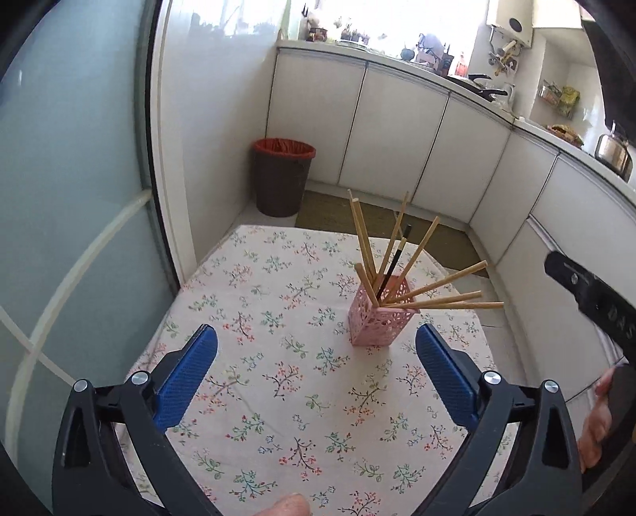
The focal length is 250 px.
(1) Depth of pixel column 321, row 134 from the viewer (centimetres)?
Solution: 106.3
(2) Depth of pixel column 296, row 214 from the viewer (centimetres)?
Solution: 111.4
(3) Depth of pixel column 343, row 464 from the viewer (centimetres)?
Solution: 23.2
(4) Depth of pixel column 353, row 439 from the viewer (centimetres)?
Solution: 26.1
(5) Depth of pixel column 465, row 393 from the viewer (centimetres)?
Solution: 6.3
(6) Depth of pixel column 233, row 335 from the viewer (centimetres)?
Solution: 35.0
(7) Has pixel column 360, row 309 got more than 70 cm of space between it and the camera?
Solution: no
(8) What's the spatial distance between pixel column 353, row 439 and pixel column 233, row 335 (centimetres)?
Solution: 23.5
